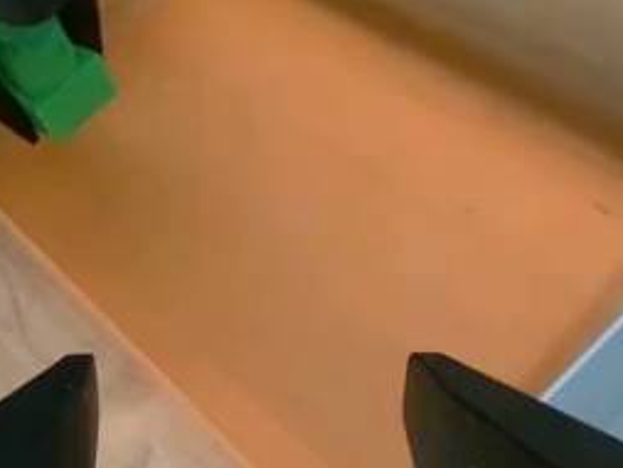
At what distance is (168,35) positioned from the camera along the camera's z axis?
1.168 feet

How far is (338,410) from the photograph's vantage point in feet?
0.845

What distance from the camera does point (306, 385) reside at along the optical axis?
10.36 inches

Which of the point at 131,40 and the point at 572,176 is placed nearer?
the point at 572,176

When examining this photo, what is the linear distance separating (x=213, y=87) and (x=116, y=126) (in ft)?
0.145

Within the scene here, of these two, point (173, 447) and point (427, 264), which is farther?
point (427, 264)

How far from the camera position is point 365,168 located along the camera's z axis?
1.014 feet

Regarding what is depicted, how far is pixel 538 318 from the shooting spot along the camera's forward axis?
27.1 cm

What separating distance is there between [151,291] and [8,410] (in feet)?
0.680

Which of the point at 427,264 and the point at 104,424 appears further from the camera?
the point at 427,264

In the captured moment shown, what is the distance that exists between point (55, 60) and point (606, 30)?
0.596 feet

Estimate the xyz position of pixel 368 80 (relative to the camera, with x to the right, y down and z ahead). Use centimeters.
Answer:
(2.1, -6.2, 33.2)

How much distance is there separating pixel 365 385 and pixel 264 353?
35mm

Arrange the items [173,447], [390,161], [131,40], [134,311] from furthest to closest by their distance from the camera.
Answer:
[131,40], [390,161], [134,311], [173,447]

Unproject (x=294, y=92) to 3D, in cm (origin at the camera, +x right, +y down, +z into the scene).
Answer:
(-0.8, -5.8, 33.2)

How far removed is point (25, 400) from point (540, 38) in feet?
0.819

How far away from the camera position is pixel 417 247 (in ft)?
0.947

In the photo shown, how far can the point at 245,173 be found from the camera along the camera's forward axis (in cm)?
31.2

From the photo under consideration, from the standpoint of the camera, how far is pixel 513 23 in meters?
0.295

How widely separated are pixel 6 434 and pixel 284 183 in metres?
0.238

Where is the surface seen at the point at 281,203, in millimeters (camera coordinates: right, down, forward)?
(-12, -12, 303)

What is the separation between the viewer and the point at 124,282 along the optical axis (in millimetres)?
289

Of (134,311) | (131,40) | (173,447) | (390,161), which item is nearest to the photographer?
(173,447)
